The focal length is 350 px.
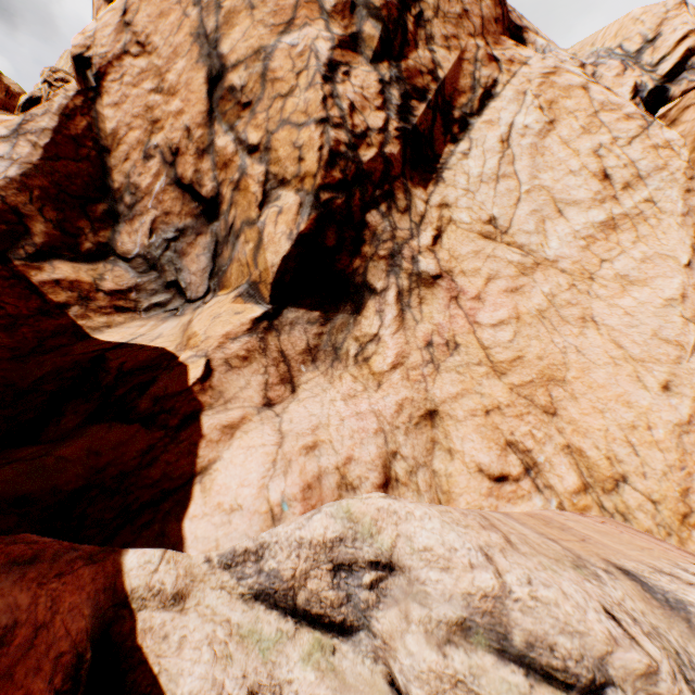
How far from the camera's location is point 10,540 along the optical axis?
3.91 meters

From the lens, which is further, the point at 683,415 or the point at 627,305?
the point at 627,305

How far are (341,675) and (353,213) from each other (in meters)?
10.7

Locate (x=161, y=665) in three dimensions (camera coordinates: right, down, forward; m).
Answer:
(-2.24, 3.81, 4.17)

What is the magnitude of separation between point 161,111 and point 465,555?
16701 mm

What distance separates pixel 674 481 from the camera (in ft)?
26.7

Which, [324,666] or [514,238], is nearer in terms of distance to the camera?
[324,666]

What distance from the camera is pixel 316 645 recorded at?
4.76 m

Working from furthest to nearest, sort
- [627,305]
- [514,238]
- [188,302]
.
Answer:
[188,302] > [514,238] > [627,305]

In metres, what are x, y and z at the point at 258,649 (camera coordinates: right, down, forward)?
(-1.17, 4.00, 4.60)

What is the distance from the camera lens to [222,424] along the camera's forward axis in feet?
25.0

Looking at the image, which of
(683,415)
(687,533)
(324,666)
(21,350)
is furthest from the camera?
(21,350)

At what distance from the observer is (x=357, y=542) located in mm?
4953

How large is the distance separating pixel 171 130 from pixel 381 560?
15264mm

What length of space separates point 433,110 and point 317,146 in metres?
5.17

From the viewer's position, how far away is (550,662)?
3.70 m

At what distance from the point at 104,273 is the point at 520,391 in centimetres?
1429

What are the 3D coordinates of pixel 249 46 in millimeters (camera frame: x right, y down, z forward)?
(-3283, -10068, 11609)

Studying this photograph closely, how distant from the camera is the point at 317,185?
1032 centimetres

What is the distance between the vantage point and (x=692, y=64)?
50.1 feet

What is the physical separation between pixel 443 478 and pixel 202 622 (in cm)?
571

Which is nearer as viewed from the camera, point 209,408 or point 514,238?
point 209,408

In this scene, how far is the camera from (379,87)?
1161 centimetres
